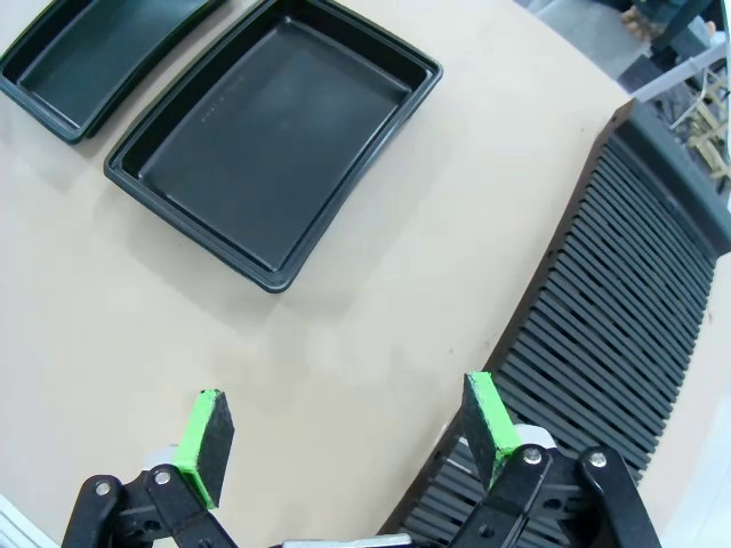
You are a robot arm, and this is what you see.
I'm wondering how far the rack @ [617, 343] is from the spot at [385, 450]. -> 18.6 cm.
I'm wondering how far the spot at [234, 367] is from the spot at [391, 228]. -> 12.9 cm.
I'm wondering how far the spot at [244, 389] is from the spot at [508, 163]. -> 24.0 cm.
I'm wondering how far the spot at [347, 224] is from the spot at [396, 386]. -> 10.6 cm.
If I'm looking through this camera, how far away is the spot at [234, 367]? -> 23.4 cm.
